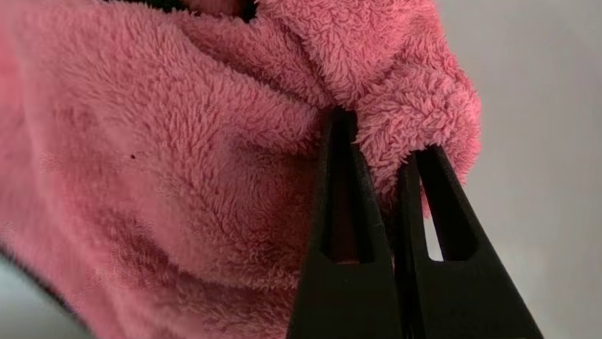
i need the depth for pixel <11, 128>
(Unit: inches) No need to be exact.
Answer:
6
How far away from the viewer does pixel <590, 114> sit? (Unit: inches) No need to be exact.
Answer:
7
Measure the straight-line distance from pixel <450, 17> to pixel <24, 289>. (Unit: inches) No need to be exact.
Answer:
7
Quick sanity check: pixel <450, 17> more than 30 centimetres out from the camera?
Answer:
No
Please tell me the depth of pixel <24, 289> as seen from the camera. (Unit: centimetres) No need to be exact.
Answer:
18
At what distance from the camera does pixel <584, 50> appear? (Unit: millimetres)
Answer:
172
